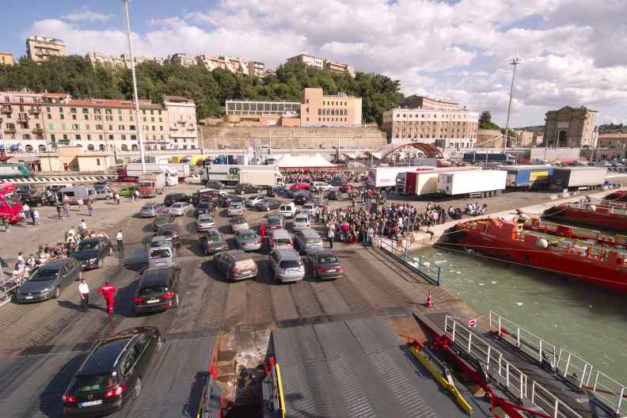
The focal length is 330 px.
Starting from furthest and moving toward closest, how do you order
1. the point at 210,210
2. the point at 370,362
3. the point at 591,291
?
the point at 210,210 > the point at 591,291 > the point at 370,362

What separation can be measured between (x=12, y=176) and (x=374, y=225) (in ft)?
176

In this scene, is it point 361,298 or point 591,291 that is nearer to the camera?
point 361,298

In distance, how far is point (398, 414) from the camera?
20.8ft

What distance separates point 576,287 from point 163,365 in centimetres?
2213

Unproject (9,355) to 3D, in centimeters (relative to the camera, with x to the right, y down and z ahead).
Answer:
(-938, 451, 1009)

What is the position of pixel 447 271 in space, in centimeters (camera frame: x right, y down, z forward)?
(855, 401, 2078)

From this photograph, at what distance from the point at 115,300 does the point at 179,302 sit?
2.82 m

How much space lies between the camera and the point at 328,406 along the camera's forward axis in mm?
6621

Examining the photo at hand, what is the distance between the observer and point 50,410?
6.96m

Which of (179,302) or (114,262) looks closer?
(179,302)

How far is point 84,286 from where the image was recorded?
1270 centimetres

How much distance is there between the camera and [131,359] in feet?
24.5

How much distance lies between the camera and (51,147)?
68750 millimetres

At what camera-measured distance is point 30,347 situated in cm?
1044

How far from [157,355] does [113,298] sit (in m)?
6.42

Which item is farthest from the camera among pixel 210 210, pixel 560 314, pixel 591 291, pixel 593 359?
pixel 210 210

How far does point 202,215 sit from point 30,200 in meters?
21.6

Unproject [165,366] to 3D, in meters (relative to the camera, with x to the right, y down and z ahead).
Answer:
(-3.75, 3.97, 8.25)

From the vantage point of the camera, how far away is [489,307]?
16203 millimetres

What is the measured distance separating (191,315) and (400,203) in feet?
83.9

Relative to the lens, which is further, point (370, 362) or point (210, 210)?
point (210, 210)

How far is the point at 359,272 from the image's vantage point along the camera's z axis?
648 inches
